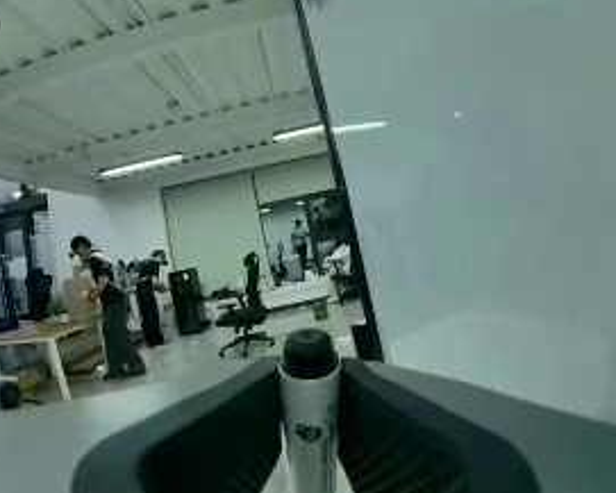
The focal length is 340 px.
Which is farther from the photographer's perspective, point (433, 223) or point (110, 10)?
point (110, 10)

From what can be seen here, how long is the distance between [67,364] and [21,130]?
273.7 cm

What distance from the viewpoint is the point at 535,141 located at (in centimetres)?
7.8

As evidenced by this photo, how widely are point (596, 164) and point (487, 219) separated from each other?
0.048 meters

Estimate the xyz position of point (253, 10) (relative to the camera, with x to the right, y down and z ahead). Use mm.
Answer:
(-394, -1606, 2003)

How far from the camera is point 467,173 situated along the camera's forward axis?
4.47 inches

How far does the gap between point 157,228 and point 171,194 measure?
0.459 metres

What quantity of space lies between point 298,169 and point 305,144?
0.325m

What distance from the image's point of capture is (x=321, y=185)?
13.887ft

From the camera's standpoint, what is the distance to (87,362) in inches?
150.22

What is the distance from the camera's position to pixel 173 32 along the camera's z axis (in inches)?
78.85

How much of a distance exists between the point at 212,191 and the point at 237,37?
205.8 centimetres

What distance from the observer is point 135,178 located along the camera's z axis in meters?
4.024

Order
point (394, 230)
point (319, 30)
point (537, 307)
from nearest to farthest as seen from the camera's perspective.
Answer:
1. point (537, 307)
2. point (394, 230)
3. point (319, 30)

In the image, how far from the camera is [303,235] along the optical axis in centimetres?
429.6

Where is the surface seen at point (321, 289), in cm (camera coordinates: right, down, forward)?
(19.2, 62.4, 495.1)

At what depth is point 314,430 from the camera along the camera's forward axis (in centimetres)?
10.5

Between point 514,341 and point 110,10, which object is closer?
point 514,341

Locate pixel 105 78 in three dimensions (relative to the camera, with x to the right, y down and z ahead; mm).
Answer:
(-1772, -1393, 2506)

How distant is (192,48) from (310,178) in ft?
7.080

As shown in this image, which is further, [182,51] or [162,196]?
[162,196]

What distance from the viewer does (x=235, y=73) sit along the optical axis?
3001mm

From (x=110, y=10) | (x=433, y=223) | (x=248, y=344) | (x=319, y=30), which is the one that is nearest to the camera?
(x=433, y=223)
